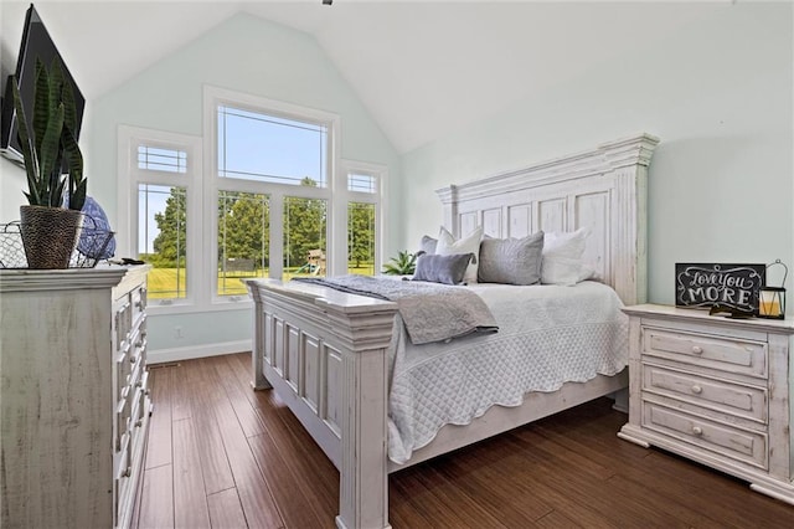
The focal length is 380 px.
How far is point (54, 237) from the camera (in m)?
1.061
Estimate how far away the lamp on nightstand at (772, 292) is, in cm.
180.2
